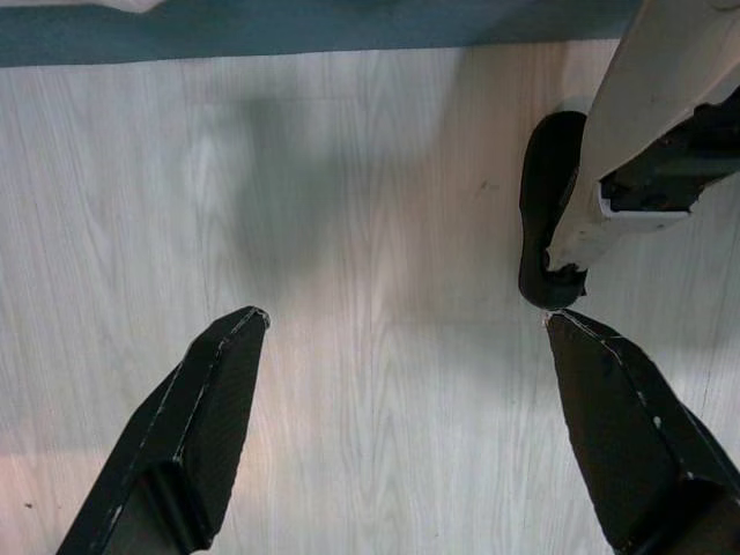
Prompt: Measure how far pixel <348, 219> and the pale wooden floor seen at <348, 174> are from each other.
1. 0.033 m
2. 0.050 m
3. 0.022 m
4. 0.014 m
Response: 2

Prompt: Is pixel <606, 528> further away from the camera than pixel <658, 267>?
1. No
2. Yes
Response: 1

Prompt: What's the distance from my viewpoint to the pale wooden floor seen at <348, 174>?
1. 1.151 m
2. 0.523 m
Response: 2

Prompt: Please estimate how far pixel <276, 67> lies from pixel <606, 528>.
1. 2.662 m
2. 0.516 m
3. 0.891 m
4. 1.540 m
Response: 2

